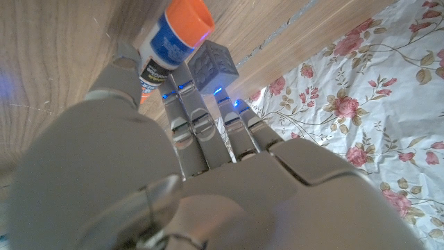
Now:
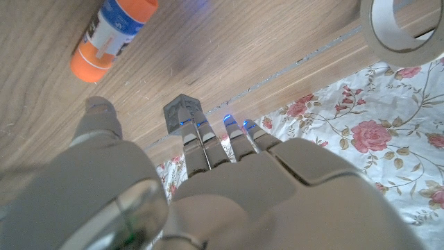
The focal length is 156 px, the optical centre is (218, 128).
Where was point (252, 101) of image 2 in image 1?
[290, 41]
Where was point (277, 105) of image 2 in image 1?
[319, 46]
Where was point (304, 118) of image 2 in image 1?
[359, 54]
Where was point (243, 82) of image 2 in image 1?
[281, 9]
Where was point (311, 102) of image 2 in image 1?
[370, 30]
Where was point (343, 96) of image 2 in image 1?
[424, 9]
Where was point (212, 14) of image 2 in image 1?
out of view
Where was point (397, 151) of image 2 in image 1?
out of view
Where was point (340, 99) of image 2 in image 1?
[418, 15]
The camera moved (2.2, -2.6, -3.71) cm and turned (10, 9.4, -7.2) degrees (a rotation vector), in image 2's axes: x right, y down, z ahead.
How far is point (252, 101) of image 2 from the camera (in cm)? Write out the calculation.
Match in image 1: (290, 41)
Lens distortion: small, but non-square pixels can throw off triangulation
Depth ≈ 42.0 cm
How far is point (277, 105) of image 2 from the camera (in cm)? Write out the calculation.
Match in image 1: (319, 46)
Lens distortion: small, but non-square pixels can throw off triangulation
Depth ≈ 53.1 cm
